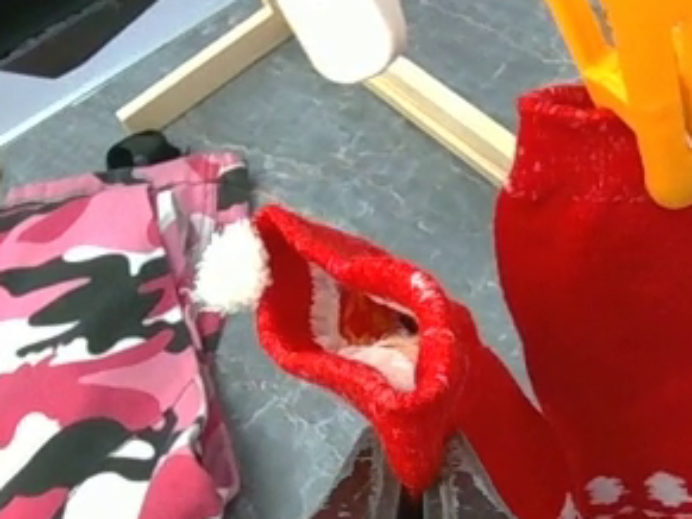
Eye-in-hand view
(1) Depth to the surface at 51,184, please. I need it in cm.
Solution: 67.4
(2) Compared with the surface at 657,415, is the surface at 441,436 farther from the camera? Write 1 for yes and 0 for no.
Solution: 0
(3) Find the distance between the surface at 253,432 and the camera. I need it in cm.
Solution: 52.6
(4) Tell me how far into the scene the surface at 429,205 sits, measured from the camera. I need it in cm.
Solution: 58.3
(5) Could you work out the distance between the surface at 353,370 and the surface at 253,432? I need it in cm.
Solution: 40.8
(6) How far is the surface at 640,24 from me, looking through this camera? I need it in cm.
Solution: 12.8
